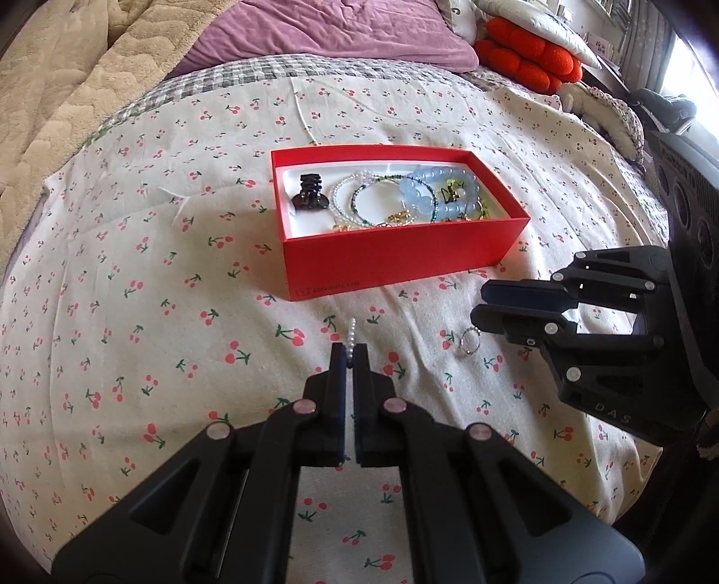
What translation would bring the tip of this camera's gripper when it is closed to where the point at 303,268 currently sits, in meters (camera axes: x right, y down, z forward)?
(-0.024, -0.043, 0.023)

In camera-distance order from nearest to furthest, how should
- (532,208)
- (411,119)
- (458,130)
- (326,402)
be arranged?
(326,402), (532,208), (458,130), (411,119)

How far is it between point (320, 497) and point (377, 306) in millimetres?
124

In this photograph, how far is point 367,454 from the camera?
6.6cm

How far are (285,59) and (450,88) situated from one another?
11.83 inches

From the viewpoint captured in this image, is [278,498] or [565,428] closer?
[278,498]

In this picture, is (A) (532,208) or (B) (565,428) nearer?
(B) (565,428)

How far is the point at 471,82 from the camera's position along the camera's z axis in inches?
20.93

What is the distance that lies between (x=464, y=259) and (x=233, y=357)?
0.171m

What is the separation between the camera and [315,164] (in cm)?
19.5

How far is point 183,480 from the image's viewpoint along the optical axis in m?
0.047

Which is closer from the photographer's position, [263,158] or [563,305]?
[563,305]

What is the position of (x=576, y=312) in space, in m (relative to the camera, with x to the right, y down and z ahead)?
(0.215, 0.027, 0.193)

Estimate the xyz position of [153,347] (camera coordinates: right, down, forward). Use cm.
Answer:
(-12.5, 4.1, 14.3)

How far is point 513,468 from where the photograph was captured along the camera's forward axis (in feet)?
0.162

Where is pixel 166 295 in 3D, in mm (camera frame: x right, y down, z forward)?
(-125, 8, 161)

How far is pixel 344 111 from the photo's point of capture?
1.041ft

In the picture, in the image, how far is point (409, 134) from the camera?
0.986ft

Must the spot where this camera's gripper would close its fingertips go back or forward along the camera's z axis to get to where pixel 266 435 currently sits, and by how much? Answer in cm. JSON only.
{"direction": "back", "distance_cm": 6.5}

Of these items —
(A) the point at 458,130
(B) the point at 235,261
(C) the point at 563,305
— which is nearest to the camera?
(C) the point at 563,305

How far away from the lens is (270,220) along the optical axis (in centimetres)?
21.7

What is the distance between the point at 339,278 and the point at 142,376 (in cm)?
14.4

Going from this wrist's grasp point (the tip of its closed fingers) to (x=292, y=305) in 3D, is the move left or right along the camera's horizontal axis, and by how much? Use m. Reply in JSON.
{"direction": "left", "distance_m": 0.035}

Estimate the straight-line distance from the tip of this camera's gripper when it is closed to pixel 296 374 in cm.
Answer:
3.8

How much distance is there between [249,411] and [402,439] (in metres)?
0.097

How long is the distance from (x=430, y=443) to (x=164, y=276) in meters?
0.193

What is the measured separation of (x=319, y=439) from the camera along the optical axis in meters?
0.070
